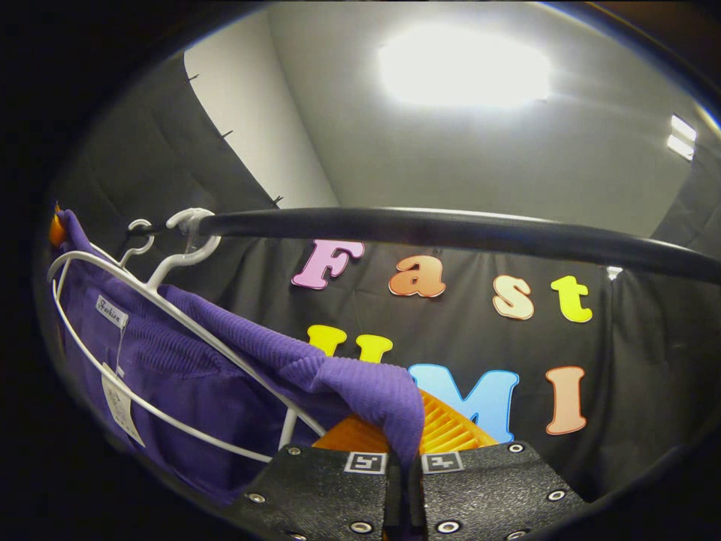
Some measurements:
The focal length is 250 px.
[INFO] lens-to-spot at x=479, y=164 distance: 1.63m.
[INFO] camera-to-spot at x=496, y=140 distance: 1.37m.
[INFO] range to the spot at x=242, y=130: 1.29m.
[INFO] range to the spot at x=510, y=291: 0.79m.
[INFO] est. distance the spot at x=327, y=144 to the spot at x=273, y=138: 0.60m.
